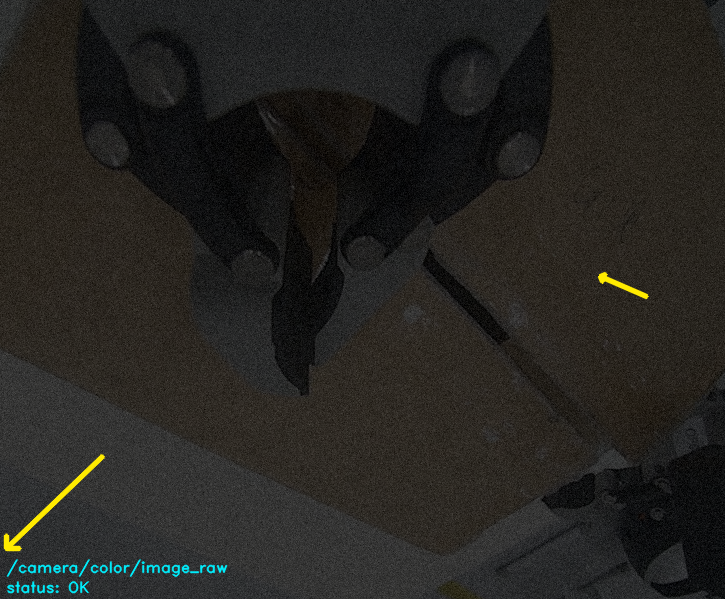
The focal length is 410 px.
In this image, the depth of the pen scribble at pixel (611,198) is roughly 0.17 metres.
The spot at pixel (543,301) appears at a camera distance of 0.17 metres.
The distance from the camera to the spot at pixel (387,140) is 0.09 metres.
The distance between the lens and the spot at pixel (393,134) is 0.08 metres.
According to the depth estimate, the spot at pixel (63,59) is 0.10 metres from the camera.
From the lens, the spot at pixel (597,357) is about 0.19 metres away.
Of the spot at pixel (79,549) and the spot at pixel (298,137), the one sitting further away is the spot at pixel (79,549).
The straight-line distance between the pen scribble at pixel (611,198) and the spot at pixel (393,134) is 0.12 metres.
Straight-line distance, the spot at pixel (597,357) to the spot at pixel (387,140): 0.16 metres.
